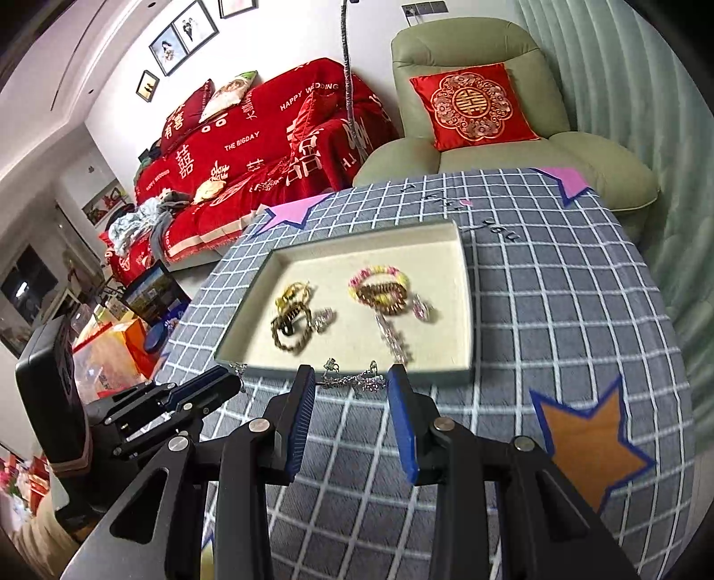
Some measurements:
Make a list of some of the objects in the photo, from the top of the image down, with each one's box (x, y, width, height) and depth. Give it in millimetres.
- red sofa: [106, 58, 292, 226], 1384 mm
- red square pillow: [410, 63, 129, 89], 716 mm
- red square pillow: [161, 79, 54, 77], 1391 mm
- red square pillow: [289, 88, 52, 64], 938 mm
- white shallow tray: [215, 220, 259, 165], 338 mm
- pink yellow beaded bracelet: [349, 265, 60, 37], 340 mm
- brown beaded bracelet: [356, 282, 51, 33], 303 mm
- gold bracelet: [275, 282, 36, 32], 374 mm
- brown beaded bracelet: [271, 302, 41, 51], 330 mm
- silver hair clip: [375, 312, 34, 53], 271 mm

